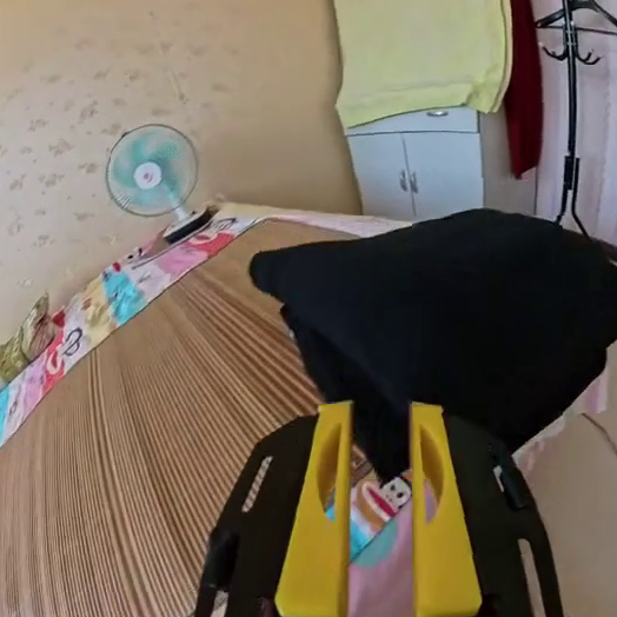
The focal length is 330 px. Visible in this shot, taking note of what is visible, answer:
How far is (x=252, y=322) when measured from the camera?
2.227 feet

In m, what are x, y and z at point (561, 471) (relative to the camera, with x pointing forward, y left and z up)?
(0.773, -0.823, -0.485)

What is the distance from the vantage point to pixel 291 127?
1899mm

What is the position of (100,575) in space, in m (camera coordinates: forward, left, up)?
(0.339, 0.339, -0.349)

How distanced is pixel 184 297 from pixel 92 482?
1.799 feet

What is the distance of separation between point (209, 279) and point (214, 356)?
1.250 feet

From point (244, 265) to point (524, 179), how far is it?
5.416 ft

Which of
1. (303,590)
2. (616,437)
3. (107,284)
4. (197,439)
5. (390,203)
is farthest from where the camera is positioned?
(390,203)

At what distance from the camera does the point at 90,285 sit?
1.59 meters

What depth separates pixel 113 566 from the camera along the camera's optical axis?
34.5 cm

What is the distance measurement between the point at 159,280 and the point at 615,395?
1776 mm

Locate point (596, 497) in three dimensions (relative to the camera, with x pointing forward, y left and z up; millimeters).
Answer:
(652, -905, -534)

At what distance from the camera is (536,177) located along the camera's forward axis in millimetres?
1693

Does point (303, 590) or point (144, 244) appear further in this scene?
point (144, 244)

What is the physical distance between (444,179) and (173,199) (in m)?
1.31

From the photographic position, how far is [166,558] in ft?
1.08

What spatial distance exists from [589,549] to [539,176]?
1994 millimetres

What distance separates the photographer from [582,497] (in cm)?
67.4

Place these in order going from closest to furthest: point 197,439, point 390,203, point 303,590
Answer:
point 303,590 → point 197,439 → point 390,203

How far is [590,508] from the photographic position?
2.086 ft

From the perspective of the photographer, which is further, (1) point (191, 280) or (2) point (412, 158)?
(2) point (412, 158)

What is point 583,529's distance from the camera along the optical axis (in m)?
0.60
